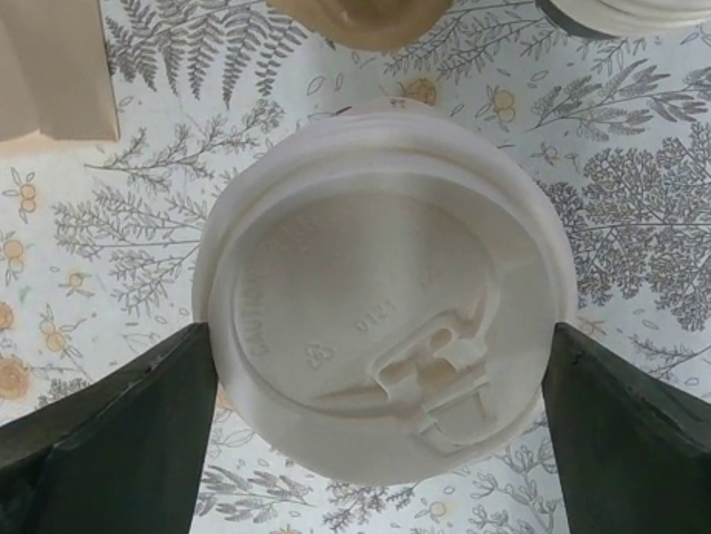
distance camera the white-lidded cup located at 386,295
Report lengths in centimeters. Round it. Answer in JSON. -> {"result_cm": 14}
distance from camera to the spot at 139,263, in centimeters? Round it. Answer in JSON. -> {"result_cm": 40}
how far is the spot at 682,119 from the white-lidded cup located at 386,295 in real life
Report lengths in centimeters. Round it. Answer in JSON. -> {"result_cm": 26}
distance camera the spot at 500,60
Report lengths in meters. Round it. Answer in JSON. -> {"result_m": 0.34}
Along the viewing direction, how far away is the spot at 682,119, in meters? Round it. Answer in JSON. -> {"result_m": 0.33}
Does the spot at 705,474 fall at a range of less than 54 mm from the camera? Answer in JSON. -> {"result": false}
